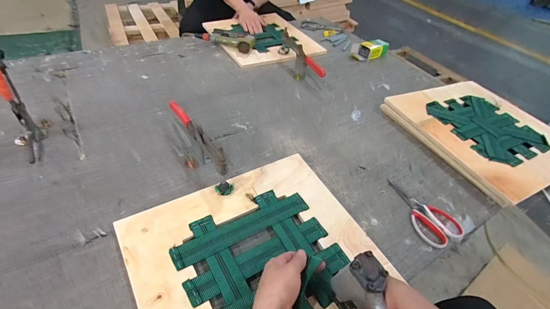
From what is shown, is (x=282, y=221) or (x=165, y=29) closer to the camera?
(x=282, y=221)

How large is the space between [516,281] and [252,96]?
1.23 meters

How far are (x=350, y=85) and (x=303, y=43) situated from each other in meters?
0.36

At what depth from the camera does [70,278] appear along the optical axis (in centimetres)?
48.3

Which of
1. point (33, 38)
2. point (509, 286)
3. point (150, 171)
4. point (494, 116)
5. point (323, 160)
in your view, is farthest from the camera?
point (33, 38)

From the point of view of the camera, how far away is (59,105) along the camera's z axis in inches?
31.64

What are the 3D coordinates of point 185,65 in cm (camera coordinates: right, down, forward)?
(-33.2, -33.0, 103.9)

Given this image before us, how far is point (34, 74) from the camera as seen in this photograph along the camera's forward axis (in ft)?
2.91

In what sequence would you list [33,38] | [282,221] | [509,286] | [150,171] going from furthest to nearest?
1. [33,38]
2. [509,286]
3. [150,171]
4. [282,221]

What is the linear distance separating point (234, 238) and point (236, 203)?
79 millimetres

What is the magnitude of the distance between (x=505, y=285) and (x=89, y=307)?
1363mm

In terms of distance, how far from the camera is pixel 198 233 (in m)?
0.55

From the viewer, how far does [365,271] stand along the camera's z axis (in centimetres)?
37.7

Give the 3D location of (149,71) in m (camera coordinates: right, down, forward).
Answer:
(-0.439, -0.291, 0.984)

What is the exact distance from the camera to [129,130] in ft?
2.45

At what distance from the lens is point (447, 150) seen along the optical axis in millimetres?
755

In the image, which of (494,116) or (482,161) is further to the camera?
(494,116)

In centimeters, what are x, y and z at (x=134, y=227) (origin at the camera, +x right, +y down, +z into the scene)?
(-27.1, 14.1, 54.3)

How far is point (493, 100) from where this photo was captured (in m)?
0.92

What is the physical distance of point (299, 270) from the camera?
0.45 meters

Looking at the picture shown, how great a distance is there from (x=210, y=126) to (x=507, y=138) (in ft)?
2.78

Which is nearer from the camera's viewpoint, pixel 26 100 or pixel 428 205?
pixel 428 205

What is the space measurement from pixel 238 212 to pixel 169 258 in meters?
0.16
